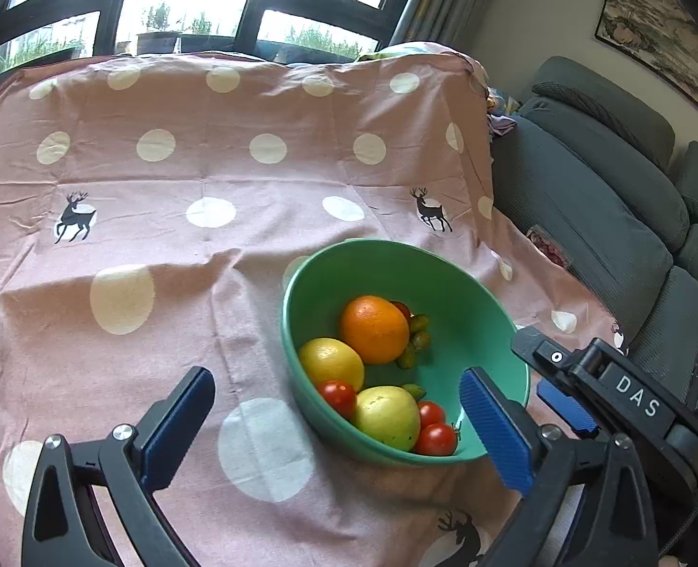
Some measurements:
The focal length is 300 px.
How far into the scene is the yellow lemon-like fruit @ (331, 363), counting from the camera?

19.3cm

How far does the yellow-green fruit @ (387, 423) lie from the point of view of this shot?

16.4cm

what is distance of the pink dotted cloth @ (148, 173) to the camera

33.8cm

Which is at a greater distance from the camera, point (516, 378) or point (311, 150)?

point (311, 150)

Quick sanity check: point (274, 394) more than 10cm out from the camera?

yes

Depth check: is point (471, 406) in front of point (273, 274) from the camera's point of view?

yes

